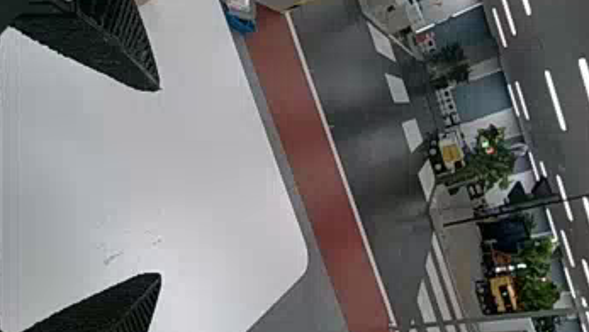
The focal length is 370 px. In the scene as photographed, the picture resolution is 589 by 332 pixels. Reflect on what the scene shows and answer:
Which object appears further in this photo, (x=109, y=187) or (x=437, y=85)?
(x=437, y=85)

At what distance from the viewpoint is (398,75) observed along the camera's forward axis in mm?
7831

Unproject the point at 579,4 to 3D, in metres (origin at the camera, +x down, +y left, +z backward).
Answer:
(-2.072, -3.646, -4.634)

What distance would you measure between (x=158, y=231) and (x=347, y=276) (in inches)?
96.37

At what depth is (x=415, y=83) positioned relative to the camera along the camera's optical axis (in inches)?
390.99

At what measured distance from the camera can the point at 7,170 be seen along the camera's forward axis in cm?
26.6

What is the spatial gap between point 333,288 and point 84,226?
2.27 m

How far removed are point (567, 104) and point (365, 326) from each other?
6.22 meters

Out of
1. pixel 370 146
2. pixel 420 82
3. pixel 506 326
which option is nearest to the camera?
pixel 370 146

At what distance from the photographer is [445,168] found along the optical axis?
8463 millimetres

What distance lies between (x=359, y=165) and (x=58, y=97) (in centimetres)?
346.4

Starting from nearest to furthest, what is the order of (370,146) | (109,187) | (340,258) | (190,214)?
(109,187)
(190,214)
(340,258)
(370,146)

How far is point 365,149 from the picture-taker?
4.03 metres

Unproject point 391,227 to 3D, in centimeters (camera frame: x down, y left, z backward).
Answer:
(69.1, -107.7, -404.2)

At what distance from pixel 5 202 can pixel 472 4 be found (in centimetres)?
1519.2

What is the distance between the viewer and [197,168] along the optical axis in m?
0.43

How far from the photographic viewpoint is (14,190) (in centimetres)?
26.6

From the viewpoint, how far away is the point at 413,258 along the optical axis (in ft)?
14.71

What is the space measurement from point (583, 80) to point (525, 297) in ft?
19.91

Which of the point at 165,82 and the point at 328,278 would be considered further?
the point at 328,278

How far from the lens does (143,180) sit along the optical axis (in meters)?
0.36

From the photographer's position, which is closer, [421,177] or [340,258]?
[340,258]

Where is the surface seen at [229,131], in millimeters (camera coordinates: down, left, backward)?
(-47, 88, -512)
